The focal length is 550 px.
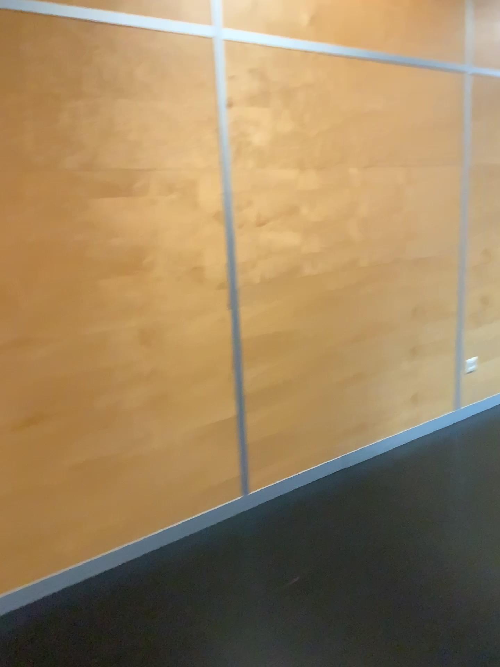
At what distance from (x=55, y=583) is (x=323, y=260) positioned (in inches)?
71.6

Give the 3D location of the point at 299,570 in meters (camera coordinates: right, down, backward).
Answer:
(0.20, 0.96, -2.18)

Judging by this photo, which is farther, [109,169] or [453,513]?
[453,513]

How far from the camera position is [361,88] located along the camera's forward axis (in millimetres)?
2723

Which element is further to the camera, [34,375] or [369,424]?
[369,424]

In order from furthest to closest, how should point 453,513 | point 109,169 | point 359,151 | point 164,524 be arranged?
1. point 359,151
2. point 453,513
3. point 164,524
4. point 109,169

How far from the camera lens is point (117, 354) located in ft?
7.05

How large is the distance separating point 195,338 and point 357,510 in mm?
1123

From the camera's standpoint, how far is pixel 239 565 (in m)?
2.23

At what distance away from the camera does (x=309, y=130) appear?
2.57m

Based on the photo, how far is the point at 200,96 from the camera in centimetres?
221

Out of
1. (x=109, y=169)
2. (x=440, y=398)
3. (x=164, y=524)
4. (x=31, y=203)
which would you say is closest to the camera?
(x=31, y=203)

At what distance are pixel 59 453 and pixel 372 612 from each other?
1252 millimetres

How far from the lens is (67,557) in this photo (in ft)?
7.02

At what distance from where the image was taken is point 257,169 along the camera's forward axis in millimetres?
2428

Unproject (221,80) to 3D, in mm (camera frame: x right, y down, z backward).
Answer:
(-112, -996, -2254)

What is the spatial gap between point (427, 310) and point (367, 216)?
0.77 m

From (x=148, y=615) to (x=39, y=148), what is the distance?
5.47 feet

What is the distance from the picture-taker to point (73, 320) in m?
2.02

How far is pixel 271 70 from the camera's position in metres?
2.39

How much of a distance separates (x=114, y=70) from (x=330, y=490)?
213 cm

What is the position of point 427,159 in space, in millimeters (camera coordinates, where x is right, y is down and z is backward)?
(997, -935, -3104)
